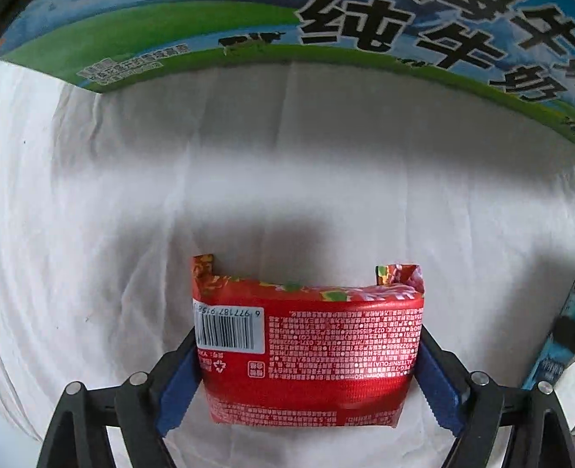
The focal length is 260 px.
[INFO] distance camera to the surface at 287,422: 0.08 m
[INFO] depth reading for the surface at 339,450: 0.11 m
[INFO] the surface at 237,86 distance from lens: 0.09 m
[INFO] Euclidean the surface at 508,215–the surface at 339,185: 0.08 m
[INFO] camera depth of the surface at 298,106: 0.09 m
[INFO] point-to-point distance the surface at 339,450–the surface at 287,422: 0.07 m
